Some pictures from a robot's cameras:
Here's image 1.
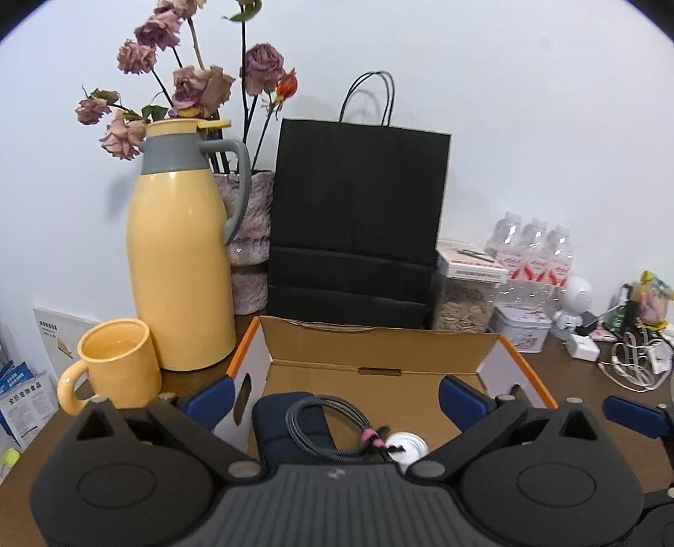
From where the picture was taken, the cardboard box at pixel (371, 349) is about 39.7 cm away.
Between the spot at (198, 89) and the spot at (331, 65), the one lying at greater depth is the spot at (331, 65).
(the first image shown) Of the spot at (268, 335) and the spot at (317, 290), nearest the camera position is the spot at (268, 335).
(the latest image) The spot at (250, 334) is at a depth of 34.0 cm.
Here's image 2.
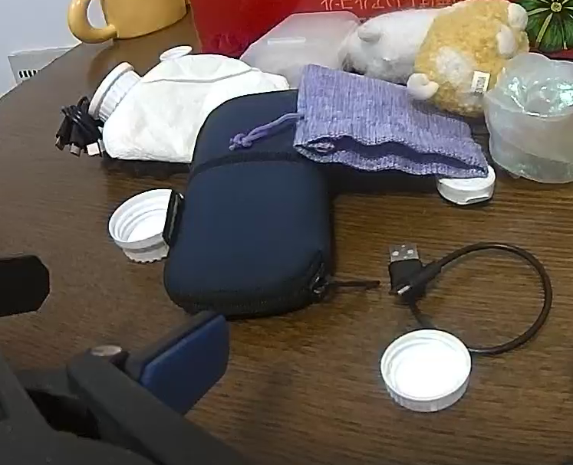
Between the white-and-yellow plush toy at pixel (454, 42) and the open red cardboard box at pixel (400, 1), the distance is 12.0 cm.
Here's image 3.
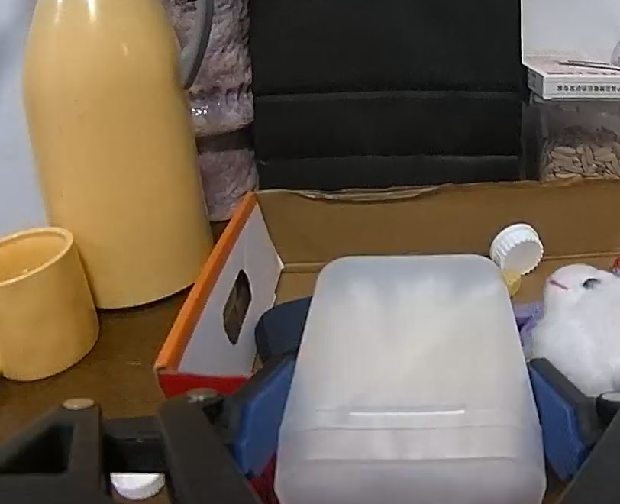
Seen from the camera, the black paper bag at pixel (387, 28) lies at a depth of 48.3 cm.
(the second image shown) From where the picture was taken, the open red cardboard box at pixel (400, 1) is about 37.6 cm away.
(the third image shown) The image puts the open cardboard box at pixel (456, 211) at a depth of 42.5 cm.
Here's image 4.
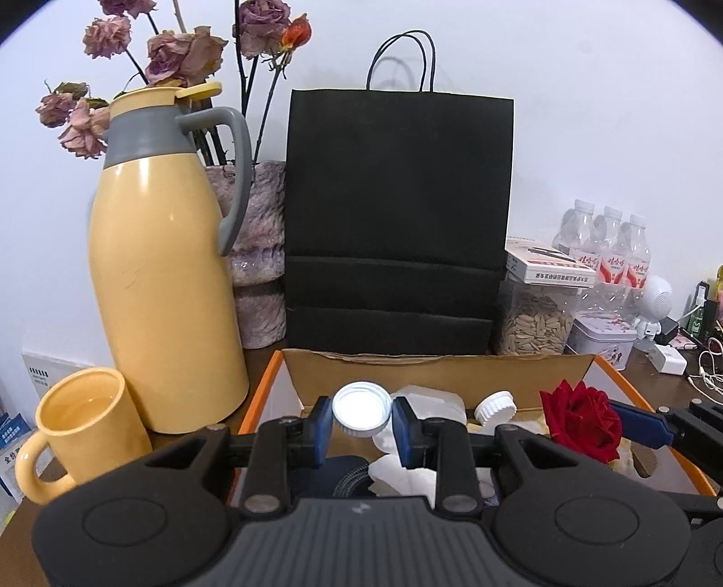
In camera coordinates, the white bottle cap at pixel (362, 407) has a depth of 15.0 cm.
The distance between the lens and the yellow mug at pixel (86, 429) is 17.3 cm.
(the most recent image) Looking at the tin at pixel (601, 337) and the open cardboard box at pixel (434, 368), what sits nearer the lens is the open cardboard box.
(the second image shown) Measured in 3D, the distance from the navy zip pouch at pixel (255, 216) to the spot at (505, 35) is 16.0 cm.
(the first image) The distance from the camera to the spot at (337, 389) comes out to 37.4 cm.
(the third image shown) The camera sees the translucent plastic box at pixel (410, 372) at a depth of 12.8 cm.
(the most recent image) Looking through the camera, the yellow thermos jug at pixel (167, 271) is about 22.9 cm away.
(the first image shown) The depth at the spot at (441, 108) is 45.2 cm.
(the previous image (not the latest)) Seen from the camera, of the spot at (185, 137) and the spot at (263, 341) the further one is the spot at (185, 137).
